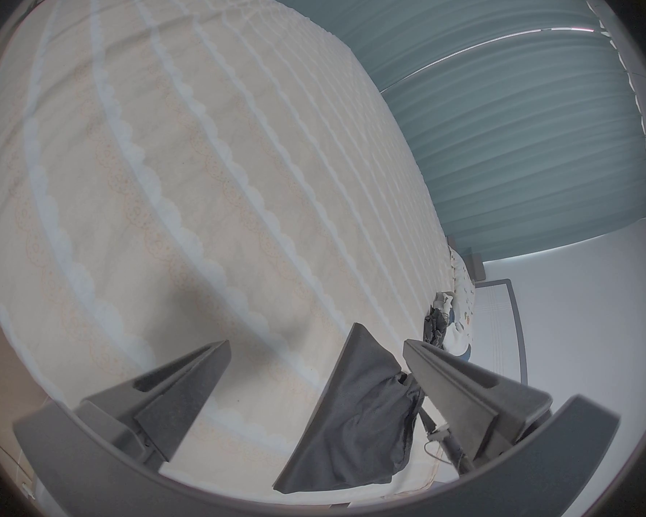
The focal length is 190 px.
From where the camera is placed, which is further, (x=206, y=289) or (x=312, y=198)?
(x=312, y=198)

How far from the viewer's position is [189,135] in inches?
4.85

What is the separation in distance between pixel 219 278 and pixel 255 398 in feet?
0.35

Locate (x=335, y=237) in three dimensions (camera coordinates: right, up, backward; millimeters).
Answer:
(16, 28, -251)

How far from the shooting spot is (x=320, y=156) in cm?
25.9

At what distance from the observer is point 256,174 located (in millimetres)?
174

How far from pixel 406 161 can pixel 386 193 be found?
1.672ft

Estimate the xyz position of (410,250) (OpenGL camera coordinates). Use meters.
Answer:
(0.243, 0.022, -0.496)

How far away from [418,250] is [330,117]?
461 millimetres

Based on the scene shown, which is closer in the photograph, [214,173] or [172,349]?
[172,349]

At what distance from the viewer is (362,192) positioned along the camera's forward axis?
1.101 feet

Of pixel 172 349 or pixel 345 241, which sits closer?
pixel 172 349

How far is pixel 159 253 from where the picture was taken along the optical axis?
0.338ft

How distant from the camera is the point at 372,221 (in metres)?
0.34

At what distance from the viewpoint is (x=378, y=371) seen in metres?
0.24

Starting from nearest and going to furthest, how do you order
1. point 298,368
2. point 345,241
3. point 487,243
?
point 298,368
point 345,241
point 487,243

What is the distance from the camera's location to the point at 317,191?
0.787ft

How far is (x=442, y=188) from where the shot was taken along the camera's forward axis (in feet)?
4.35

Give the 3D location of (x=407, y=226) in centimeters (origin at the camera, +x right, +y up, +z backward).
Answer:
(24.6, 9.3, -51.8)

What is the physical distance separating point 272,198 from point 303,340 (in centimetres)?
15.0

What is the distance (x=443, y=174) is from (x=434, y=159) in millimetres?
141

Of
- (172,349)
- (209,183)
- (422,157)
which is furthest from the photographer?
(422,157)

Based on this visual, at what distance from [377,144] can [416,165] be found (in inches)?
26.78
